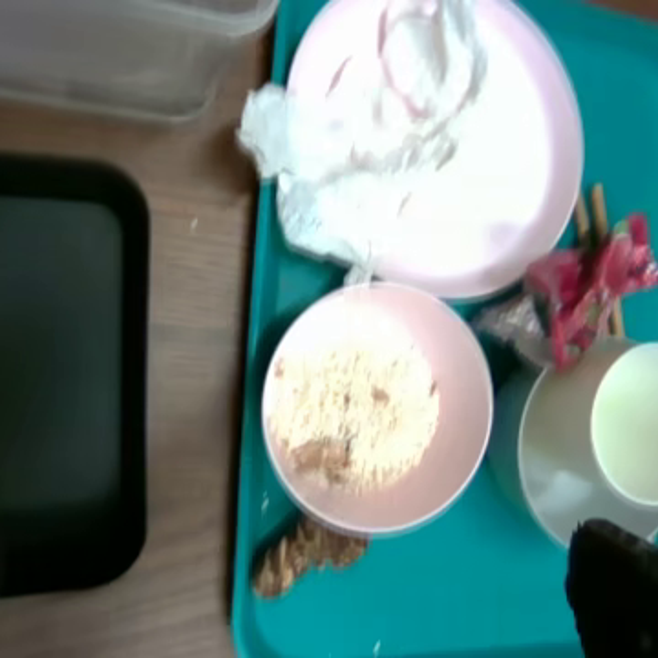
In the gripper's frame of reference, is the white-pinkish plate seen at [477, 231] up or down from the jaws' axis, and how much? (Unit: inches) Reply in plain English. The up/down move of the end effector in its own frame that lines it up with the white-pinkish plate seen at [477, 231] is 1 in down.
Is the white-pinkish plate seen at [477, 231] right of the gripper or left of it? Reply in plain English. Relative to the end effector, the white-pinkish plate seen at [477, 231] falls on the right.
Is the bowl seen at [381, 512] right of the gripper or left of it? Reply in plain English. Relative to the end effector, the bowl seen at [381, 512] falls on the right.
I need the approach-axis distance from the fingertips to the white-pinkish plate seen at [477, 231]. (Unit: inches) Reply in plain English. Along the tool axis, the white-pinkish plate seen at [477, 231] sits beyond the tool tip by 11 in.
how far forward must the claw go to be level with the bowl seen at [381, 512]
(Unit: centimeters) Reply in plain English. Measured along the approach axis, the fingertips are short of the bowl seen at [381, 512] by 15 cm.
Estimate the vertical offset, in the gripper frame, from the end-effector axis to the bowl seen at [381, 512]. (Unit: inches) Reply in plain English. The up/down move of the end effector in its own frame that lines it up with the bowl seen at [381, 512] is 5 in down.
